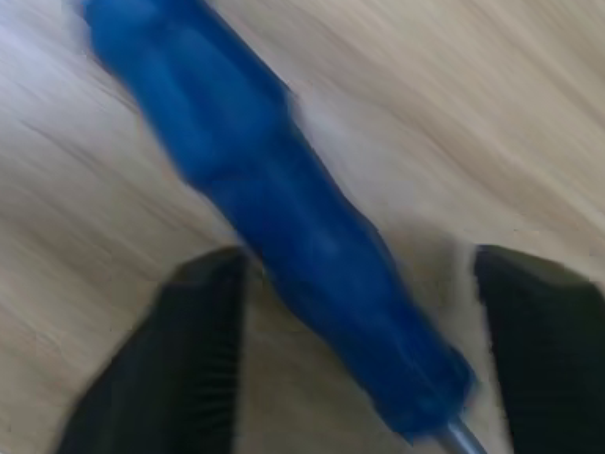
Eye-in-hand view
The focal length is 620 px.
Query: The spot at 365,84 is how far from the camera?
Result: Estimated at 4.4 inches.
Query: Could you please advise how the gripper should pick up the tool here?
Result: Please close the fingers across the middle of the handle and lift it gently, keeping clear of the metal shaft.
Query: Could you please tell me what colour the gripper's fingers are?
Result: Black or very dark
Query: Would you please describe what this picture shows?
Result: A slightly blurry close-up shows a blue-handled tool, which looks like a screwdriver, lying on a pale wood-grain surface between two dark gripper fingers.
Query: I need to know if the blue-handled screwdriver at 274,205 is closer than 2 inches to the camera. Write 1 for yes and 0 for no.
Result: 0
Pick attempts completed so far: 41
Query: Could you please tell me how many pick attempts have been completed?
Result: 41 pick attempts
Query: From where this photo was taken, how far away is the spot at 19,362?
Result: 3.7 inches.
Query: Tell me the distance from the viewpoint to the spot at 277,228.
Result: Its depth is about 3.6 inches.
